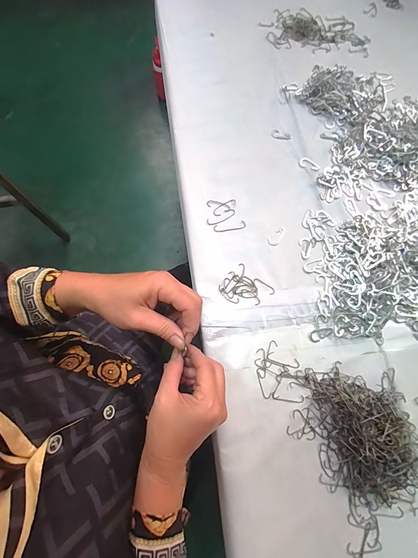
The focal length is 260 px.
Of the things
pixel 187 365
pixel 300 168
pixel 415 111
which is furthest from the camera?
pixel 415 111

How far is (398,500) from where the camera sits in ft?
1.088

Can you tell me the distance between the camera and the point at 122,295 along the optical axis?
0.829ft

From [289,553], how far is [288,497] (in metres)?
0.056

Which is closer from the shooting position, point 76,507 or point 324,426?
point 76,507

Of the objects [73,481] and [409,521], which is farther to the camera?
[409,521]

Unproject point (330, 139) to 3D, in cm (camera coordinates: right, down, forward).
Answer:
(23.0, -26.3, 49.8)

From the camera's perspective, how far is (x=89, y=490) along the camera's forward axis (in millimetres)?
209

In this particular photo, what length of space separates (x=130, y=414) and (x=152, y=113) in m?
1.658

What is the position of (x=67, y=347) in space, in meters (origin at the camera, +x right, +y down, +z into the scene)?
(-0.203, 0.098, 0.378)

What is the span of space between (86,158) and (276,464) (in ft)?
5.618

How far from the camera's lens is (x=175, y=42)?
564 millimetres

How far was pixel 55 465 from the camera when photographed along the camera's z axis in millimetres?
206

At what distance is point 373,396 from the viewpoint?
351mm

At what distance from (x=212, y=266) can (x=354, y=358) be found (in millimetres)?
249

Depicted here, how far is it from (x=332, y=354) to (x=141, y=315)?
11.23 inches

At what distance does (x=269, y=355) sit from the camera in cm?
37.8

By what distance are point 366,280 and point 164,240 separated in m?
1.048

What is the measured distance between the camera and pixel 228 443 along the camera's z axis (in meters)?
0.347

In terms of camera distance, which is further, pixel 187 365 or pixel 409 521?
pixel 409 521

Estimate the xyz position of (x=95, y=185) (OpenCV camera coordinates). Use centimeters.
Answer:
(-62.9, -51.8, 145.8)

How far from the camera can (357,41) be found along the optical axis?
58.5 centimetres

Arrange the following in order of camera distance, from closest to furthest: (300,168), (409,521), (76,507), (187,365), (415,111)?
1. (76,507)
2. (187,365)
3. (409,521)
4. (300,168)
5. (415,111)
